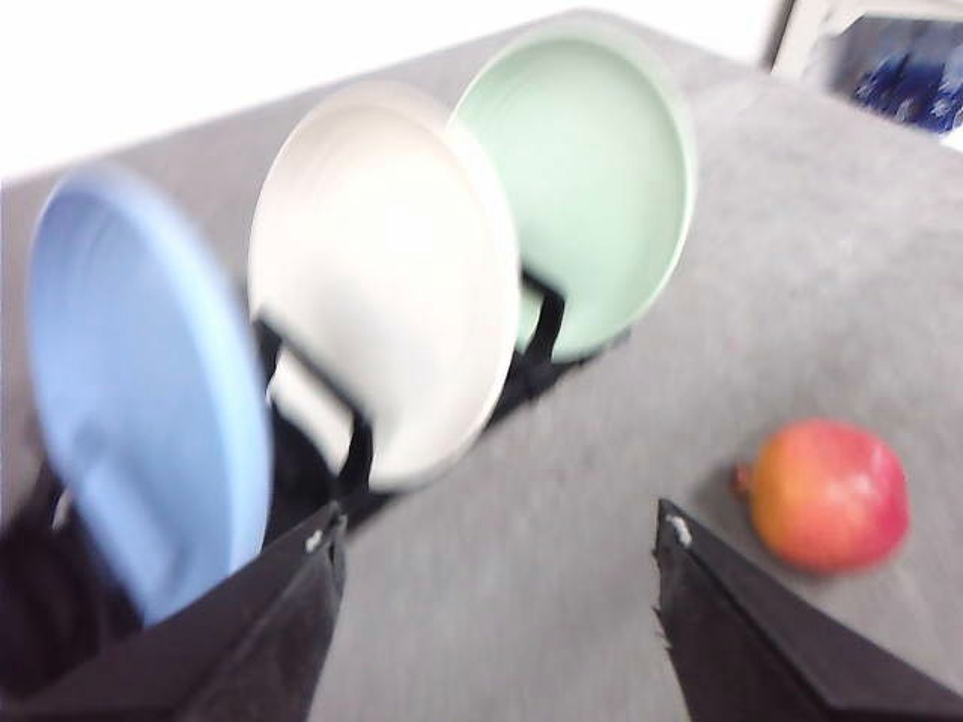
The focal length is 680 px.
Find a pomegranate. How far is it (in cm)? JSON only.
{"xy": [823, 488], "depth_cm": 35.1}
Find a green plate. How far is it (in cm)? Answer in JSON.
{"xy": [580, 124], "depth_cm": 45.5}
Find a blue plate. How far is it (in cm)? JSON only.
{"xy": [148, 382], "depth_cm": 34.1}
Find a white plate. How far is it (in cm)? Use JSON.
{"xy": [385, 248], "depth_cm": 39.3}
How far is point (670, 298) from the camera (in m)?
0.556
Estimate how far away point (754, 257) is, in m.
0.604
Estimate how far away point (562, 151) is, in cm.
46.6
